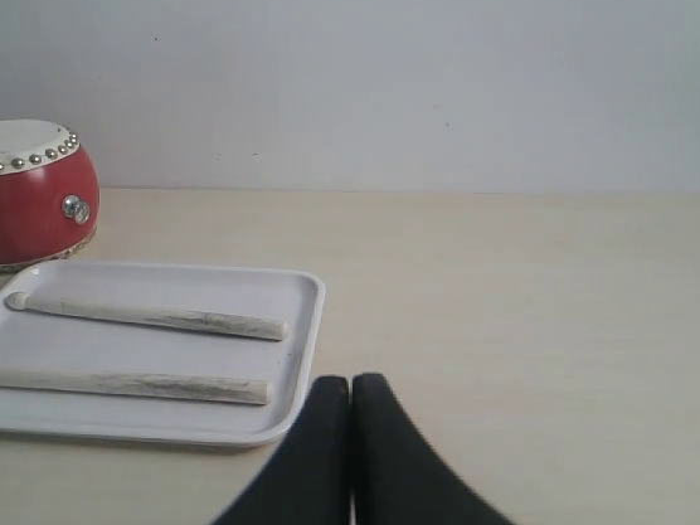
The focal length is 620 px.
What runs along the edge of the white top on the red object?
a row of shiny metal studs

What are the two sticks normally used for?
beating a drum

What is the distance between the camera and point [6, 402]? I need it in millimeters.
Depth: 398 mm.

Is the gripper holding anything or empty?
empty

